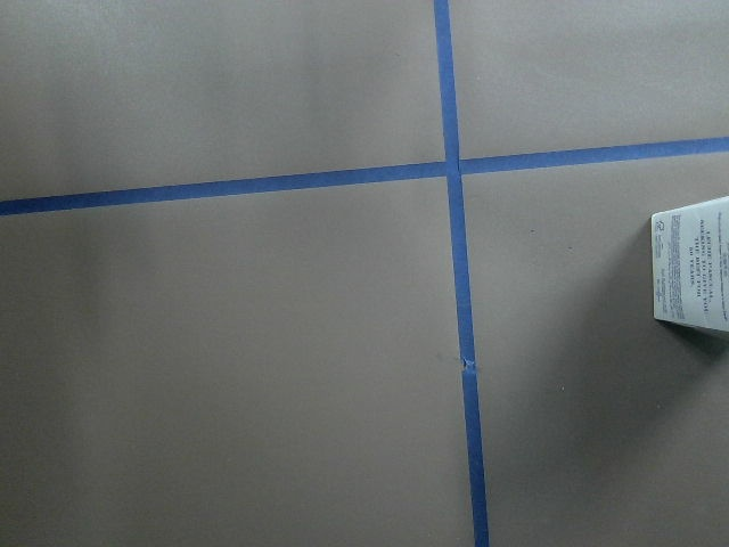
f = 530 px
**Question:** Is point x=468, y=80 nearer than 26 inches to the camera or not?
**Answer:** yes

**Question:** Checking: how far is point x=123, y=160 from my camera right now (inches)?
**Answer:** 14 inches

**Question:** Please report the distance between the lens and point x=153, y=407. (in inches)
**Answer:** 15 inches

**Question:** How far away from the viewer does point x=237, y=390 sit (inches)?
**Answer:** 15 inches

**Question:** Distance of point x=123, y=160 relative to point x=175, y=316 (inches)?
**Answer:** 4 inches

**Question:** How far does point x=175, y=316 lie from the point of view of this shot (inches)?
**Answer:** 15 inches

